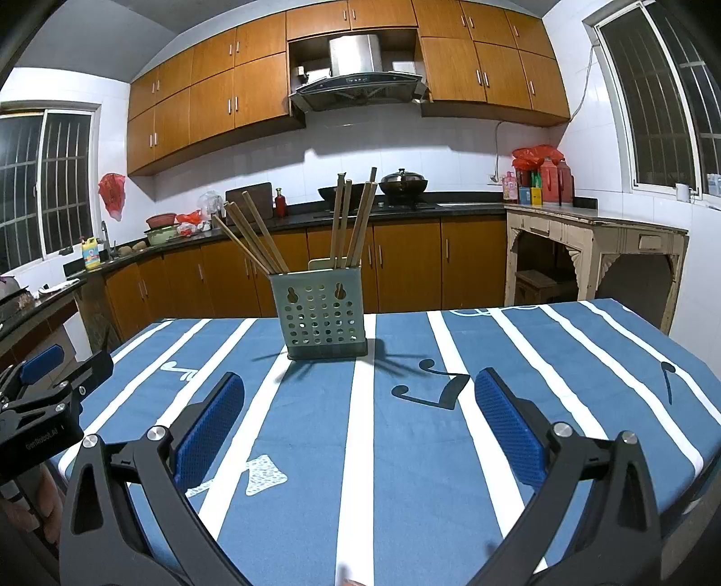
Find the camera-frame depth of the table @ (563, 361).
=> about 12.9 inches
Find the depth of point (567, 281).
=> about 43.2 inches
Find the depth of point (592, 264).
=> about 26.7 inches
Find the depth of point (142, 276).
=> about 55.9 inches
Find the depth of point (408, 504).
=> about 7.2 inches
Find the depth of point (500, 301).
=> about 61.9 inches
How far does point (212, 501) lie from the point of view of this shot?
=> about 7.0 inches
